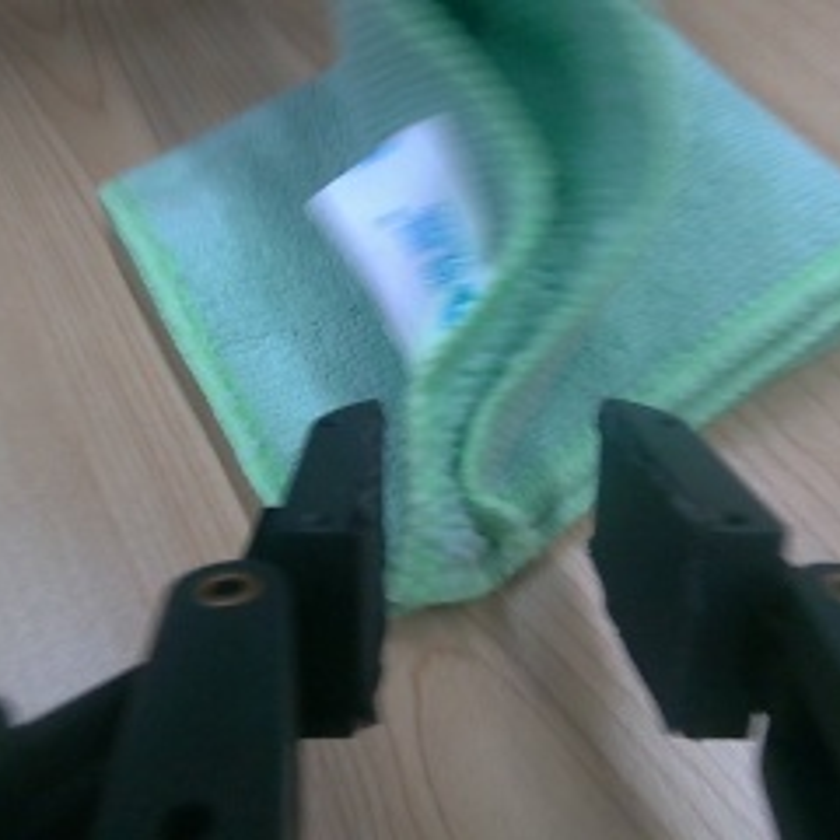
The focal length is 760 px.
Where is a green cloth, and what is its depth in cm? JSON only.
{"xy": [698, 253], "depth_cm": 15.1}
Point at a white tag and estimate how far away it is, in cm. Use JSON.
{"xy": [362, 208], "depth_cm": 12.8}
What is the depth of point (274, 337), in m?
0.160
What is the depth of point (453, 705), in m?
0.128
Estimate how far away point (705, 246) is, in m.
0.151
